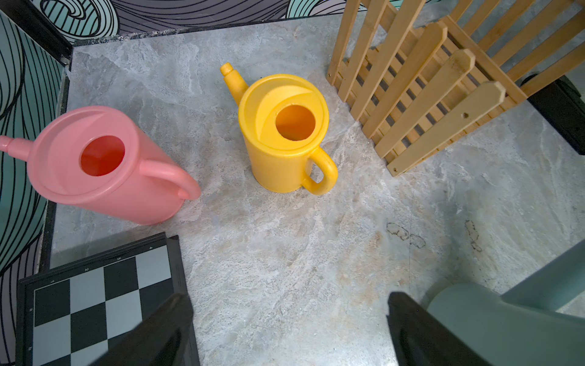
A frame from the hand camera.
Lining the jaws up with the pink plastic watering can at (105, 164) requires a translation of 7.5 inches to the left and 0.4 inches up.
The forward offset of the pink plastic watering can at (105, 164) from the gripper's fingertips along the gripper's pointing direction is 5.4 inches.
